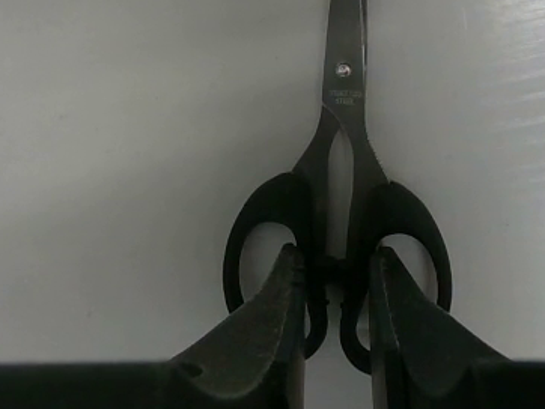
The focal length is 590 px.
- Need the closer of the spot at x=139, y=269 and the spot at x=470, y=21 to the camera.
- The spot at x=470, y=21 is in front.
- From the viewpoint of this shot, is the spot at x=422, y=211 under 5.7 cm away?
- no
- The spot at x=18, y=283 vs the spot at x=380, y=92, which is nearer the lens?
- I'd say the spot at x=380, y=92.
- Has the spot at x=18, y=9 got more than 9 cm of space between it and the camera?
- yes
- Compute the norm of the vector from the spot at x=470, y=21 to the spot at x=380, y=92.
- Roughly 2.6 cm.
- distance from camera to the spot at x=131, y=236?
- The depth is 16.6 cm.
